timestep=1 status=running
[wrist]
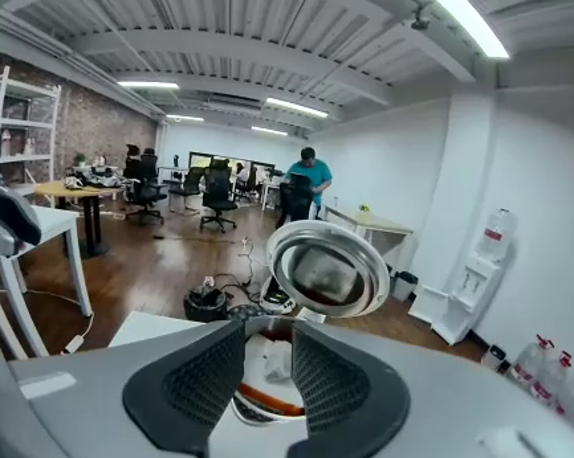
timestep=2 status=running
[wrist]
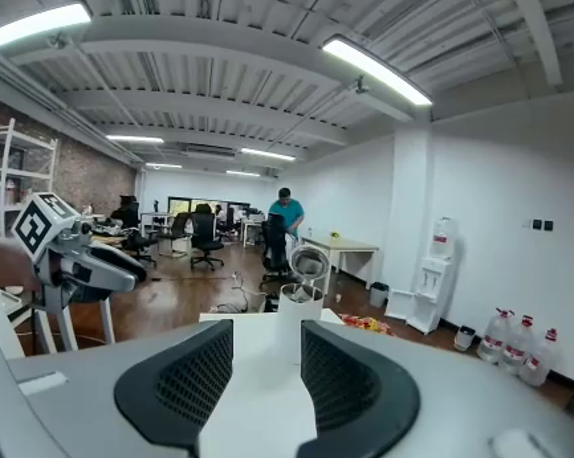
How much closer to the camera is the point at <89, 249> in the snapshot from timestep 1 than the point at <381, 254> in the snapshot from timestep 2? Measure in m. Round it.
1.6 m
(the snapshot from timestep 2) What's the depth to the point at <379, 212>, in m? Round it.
approx. 3.3 m
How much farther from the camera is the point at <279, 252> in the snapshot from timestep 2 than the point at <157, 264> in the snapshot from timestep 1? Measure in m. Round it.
0.9 m
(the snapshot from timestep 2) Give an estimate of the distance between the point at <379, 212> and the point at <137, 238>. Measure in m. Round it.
approx. 4.2 m
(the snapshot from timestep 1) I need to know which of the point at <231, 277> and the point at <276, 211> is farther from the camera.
the point at <276, 211>
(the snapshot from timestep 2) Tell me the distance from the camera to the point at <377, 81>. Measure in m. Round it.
approx. 2.1 m
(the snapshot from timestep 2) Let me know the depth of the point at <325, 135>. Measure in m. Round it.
approx. 3.7 m
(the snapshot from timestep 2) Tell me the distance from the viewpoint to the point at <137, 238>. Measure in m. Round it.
approx. 2.9 m
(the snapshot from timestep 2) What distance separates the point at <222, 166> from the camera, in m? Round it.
approx. 6.0 m
